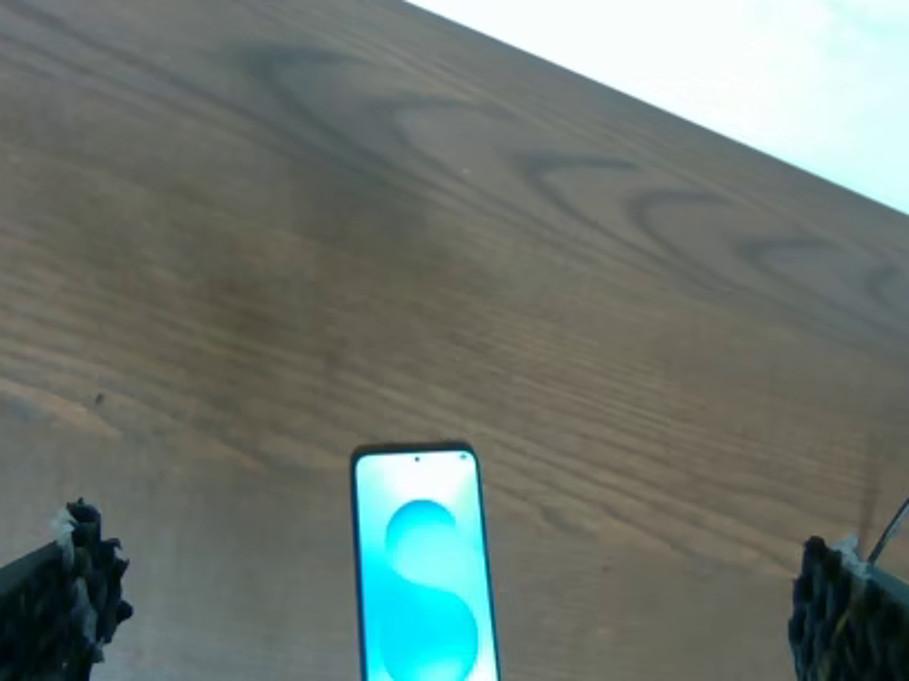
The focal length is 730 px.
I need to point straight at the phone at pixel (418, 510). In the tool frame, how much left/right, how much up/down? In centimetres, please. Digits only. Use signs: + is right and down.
(-2.4, 19.5)
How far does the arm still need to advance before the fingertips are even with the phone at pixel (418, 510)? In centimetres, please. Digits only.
25.0
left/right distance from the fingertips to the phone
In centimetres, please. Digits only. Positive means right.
-2.4
